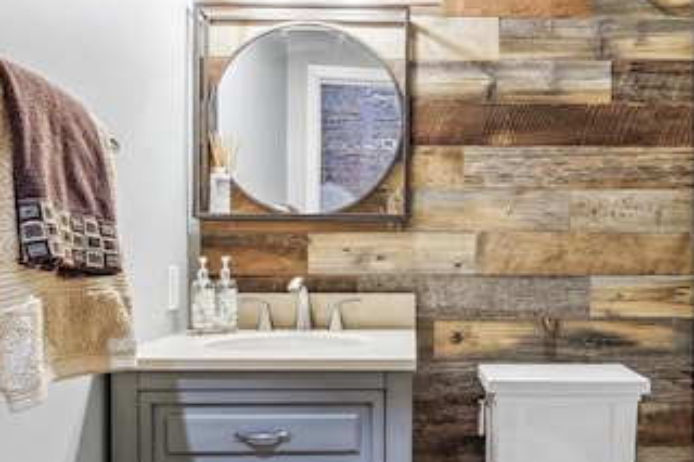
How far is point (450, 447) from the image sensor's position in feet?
6.14

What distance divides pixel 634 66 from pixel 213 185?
4.53 ft

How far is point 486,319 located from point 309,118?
0.85m

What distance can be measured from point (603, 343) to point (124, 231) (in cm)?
142

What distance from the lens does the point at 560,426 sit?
5.01ft

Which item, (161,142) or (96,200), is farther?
(161,142)

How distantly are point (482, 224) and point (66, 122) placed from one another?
4.12 ft

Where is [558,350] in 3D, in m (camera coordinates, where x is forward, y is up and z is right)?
(1.87, -0.38, 0.68)

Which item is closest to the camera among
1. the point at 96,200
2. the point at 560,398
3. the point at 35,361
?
the point at 35,361

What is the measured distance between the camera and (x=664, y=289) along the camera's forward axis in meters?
1.84

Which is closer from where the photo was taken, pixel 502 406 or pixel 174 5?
pixel 502 406

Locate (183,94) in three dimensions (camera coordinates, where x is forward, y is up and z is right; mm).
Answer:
(1999, 406, -481)

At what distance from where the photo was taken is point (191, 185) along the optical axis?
2012mm

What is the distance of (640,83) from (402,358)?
1251 millimetres

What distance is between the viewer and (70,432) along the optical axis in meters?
1.28

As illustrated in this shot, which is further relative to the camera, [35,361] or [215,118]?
[215,118]

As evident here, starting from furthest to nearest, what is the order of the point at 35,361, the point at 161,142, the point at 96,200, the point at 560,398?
the point at 161,142, the point at 560,398, the point at 96,200, the point at 35,361

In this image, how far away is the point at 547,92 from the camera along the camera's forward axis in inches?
76.0

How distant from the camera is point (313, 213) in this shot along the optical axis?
6.50 feet

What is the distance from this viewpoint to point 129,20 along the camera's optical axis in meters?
1.61

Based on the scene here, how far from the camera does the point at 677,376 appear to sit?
5.96 ft

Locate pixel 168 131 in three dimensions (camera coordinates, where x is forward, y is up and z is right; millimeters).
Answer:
(1880, 277, -497)

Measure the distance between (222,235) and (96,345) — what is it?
101cm
